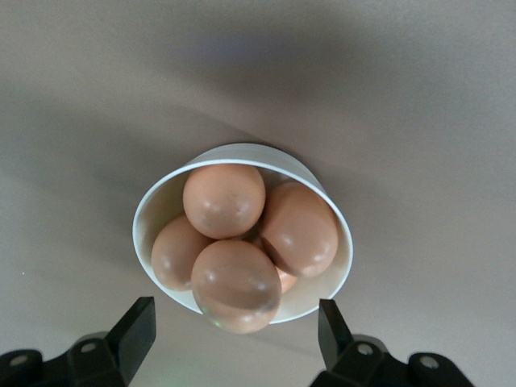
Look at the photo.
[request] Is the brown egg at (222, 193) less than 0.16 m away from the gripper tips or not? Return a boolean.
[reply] true
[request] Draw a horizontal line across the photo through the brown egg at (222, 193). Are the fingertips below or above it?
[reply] below
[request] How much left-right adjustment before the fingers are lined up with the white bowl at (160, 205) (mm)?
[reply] left by 45 mm
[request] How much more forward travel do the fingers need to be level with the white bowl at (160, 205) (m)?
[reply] 0.018 m
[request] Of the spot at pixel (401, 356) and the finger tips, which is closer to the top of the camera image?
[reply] the finger tips
